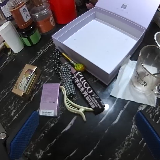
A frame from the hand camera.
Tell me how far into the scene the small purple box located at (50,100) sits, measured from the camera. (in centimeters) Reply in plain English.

It's 29.7 cm away.

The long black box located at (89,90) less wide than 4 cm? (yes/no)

yes

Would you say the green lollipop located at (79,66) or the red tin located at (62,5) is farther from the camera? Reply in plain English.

That would be the red tin.

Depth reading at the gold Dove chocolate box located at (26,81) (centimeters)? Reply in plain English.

It's about 30.6 cm away.

